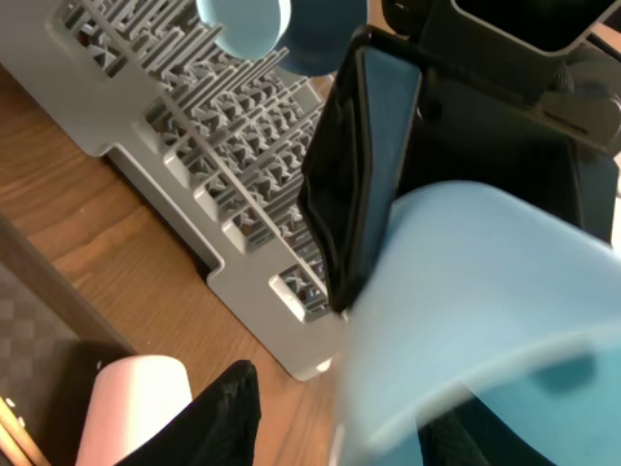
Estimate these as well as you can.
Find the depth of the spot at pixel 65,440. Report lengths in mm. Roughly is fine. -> 273 millimetres
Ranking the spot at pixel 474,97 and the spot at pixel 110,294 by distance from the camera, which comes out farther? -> the spot at pixel 110,294
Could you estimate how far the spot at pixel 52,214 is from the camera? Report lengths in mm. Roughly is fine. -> 342 millimetres
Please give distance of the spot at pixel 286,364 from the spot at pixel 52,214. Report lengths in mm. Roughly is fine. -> 267 millimetres
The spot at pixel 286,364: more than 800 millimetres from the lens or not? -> nope
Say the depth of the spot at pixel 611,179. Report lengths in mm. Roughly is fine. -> 135 millimetres
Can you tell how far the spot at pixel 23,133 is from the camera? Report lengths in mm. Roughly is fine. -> 357 millimetres
